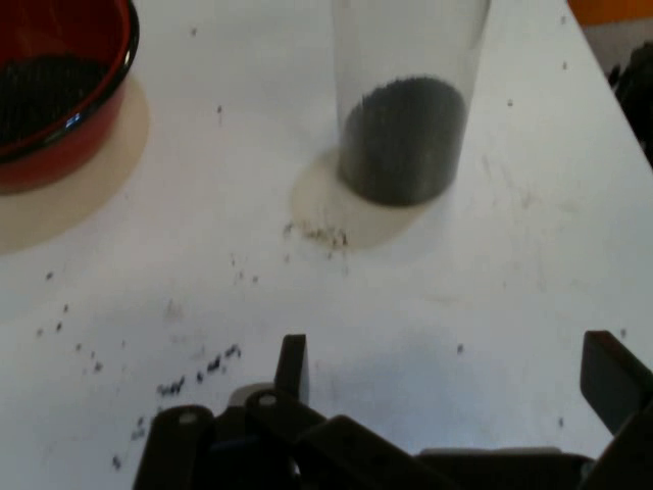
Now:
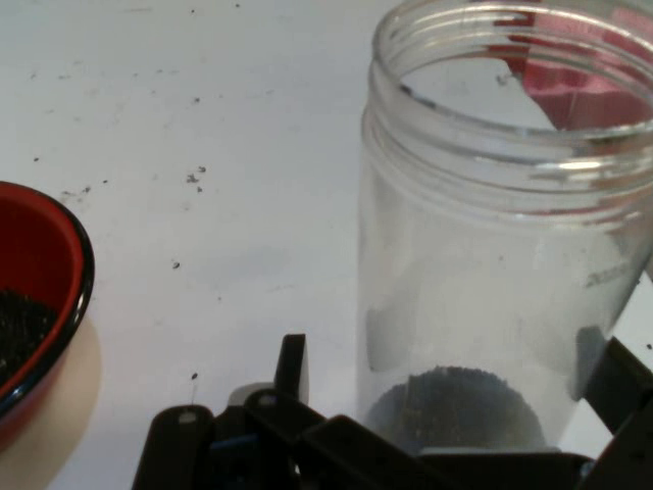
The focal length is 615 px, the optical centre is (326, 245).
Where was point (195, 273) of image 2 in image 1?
[209, 38]
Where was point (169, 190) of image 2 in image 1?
out of view
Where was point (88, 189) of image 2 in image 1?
out of view
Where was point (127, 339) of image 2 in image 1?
[164, 89]
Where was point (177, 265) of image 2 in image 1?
[194, 32]
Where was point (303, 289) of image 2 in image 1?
[298, 46]
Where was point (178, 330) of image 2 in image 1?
[202, 80]
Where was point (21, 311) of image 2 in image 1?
[81, 67]
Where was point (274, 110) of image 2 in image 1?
out of view
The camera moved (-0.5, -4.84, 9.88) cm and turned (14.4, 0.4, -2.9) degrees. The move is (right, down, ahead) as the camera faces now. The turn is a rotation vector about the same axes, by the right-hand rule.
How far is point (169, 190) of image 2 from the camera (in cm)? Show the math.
Same point in image 1: out of view, so can't triangulate
Estimated depth ≈ 37.6 cm
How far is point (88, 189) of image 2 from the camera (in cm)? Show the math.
Same point in image 1: out of view, so can't triangulate
Estimated depth ≈ 37.9 cm
